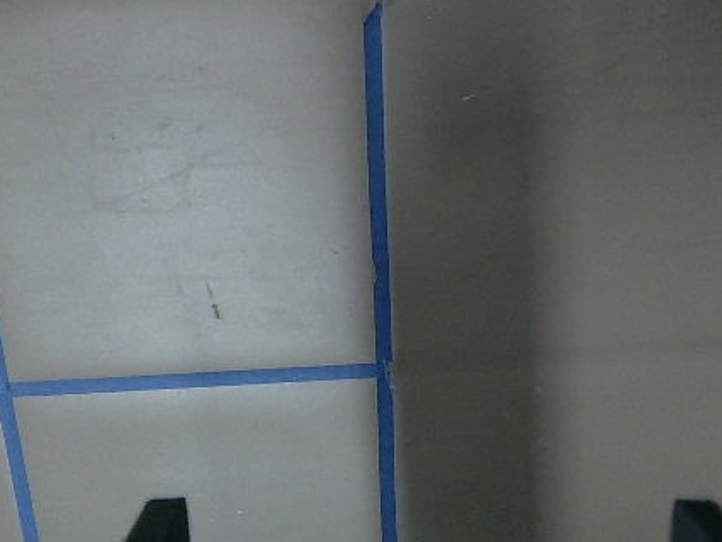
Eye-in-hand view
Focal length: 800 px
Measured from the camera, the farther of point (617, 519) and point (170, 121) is point (617, 519).
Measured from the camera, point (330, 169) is 17.9 inches away.
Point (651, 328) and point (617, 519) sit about 5.3 inches from each other.
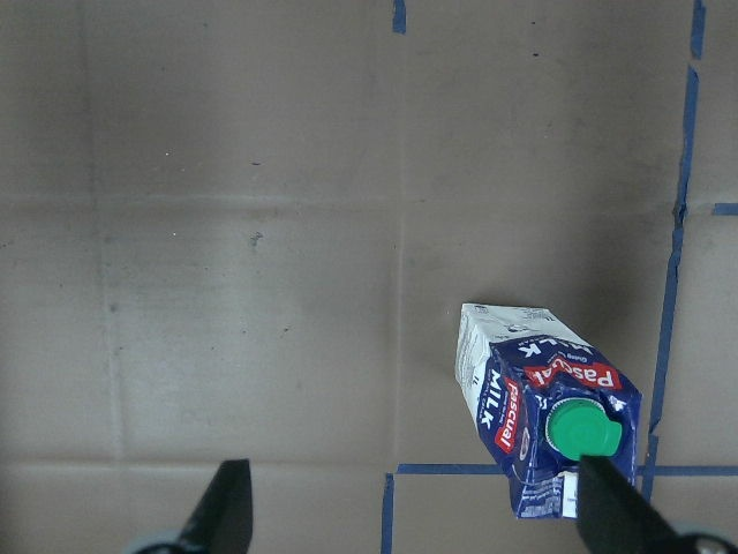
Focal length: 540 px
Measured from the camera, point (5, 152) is 17.1 inches away.
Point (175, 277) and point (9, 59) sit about 8.4 inches from each other.
